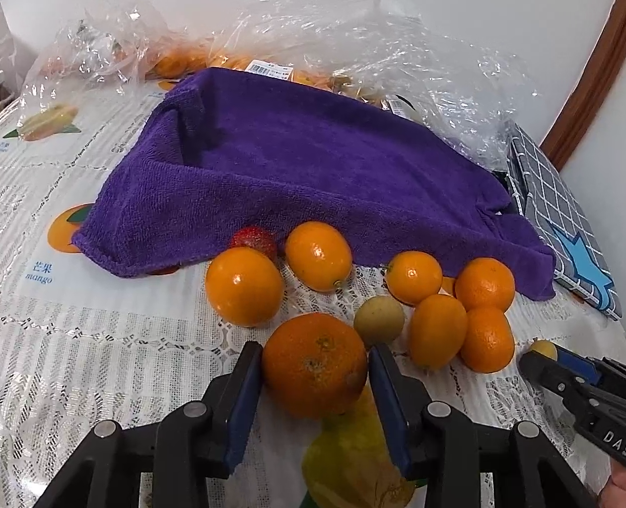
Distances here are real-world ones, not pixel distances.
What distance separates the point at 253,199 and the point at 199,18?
0.398 m

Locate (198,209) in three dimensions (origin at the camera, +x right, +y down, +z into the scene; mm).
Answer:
(-54, -22, 140)

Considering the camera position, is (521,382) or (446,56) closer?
(521,382)

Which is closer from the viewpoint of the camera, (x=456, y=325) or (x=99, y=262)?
(x=99, y=262)

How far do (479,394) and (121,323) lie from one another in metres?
0.189

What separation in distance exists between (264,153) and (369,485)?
225mm

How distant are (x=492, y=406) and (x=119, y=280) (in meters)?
0.211

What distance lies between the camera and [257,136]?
0.815 feet

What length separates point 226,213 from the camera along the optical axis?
0.147m

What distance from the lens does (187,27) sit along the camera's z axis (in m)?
0.340

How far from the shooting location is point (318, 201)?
15.6cm

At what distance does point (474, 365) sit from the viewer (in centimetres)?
14.8

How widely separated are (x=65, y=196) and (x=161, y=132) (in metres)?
0.074

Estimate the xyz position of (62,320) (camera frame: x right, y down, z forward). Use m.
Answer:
(-0.110, 0.027, 0.100)

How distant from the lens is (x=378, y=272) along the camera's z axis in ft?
0.618

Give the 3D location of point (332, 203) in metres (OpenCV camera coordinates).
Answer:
(0.010, -0.026, 0.158)

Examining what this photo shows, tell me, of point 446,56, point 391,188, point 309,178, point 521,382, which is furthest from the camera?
point 446,56

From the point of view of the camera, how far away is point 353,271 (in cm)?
18.2

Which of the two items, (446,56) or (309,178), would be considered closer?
(309,178)

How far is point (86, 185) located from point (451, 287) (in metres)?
0.257

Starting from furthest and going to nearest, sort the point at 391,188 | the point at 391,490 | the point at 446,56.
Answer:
the point at 446,56 > the point at 391,188 > the point at 391,490

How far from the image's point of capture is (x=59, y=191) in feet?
0.472

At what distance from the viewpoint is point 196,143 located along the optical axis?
0.657ft
